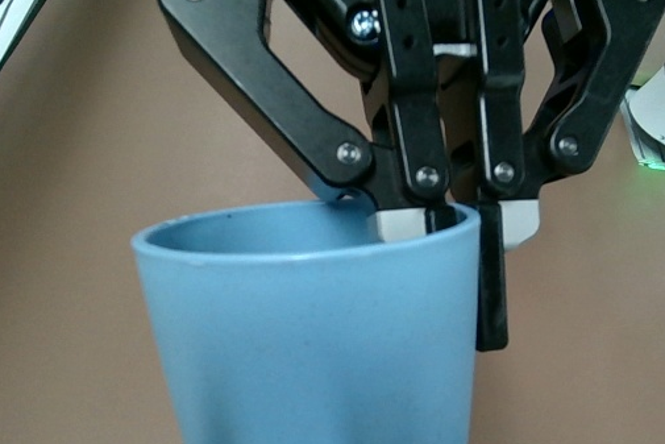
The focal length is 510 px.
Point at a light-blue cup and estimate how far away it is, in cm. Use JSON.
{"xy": [315, 340], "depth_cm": 9.2}
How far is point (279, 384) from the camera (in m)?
0.095
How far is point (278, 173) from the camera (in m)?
0.670
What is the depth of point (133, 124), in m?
0.667
